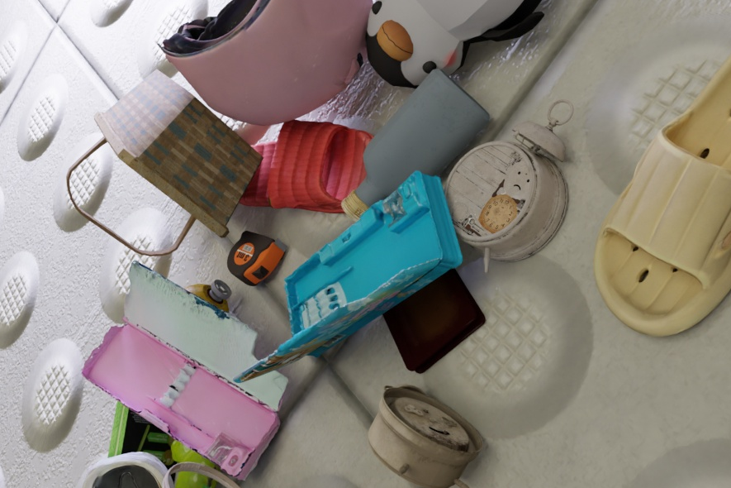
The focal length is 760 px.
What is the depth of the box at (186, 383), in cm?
82.5
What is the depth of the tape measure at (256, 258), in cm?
87.3
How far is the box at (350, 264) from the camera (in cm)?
70.6
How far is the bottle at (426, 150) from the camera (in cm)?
73.9
